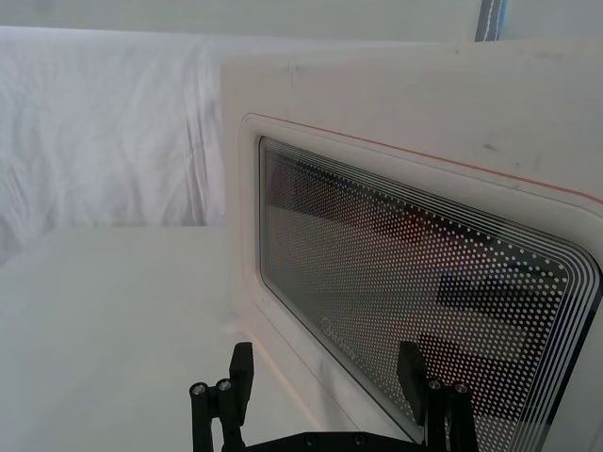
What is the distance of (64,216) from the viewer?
0.663 meters

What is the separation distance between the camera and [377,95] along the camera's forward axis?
16.8 centimetres

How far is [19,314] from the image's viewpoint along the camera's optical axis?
39.3 centimetres

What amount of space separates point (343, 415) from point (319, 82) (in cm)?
20.8

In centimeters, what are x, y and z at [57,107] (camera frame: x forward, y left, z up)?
(60.1, 40.2, 19.4)

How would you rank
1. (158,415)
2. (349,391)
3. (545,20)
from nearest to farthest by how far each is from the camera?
1. (349,391)
2. (158,415)
3. (545,20)

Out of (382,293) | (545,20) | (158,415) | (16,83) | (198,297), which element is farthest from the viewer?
(545,20)

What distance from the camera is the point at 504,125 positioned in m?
0.124

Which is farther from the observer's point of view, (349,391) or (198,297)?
(198,297)

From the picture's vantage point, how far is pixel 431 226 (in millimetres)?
170

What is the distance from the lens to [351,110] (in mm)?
185

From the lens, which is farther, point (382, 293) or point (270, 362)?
point (270, 362)

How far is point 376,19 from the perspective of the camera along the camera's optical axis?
2.723 feet

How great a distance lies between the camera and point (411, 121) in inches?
6.11

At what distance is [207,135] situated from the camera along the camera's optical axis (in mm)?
643

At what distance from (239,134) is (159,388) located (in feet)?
0.721

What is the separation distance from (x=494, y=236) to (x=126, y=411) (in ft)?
0.957

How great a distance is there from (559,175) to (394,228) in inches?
3.14

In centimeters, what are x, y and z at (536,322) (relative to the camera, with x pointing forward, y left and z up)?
(13.2, -8.3, -3.4)

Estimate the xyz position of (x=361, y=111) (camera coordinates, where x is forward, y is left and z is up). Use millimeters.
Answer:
(179, -27, 56)

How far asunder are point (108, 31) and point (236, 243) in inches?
18.48

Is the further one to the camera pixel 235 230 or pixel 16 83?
pixel 16 83

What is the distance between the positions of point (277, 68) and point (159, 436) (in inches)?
10.62
